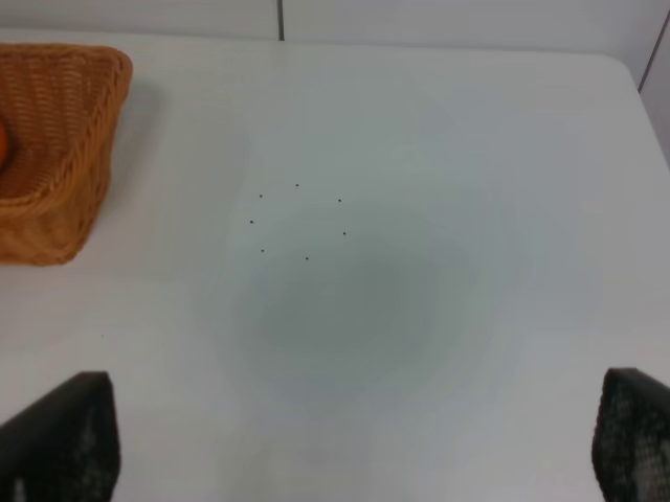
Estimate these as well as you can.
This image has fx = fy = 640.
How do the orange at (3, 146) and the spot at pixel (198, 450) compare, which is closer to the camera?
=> spot at pixel (198, 450)
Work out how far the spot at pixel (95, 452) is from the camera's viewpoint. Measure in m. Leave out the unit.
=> 0.103
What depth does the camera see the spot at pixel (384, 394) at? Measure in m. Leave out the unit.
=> 0.415
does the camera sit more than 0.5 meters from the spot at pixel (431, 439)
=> no
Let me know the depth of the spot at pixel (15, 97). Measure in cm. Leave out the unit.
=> 55.0
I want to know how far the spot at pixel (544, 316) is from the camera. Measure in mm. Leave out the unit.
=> 457
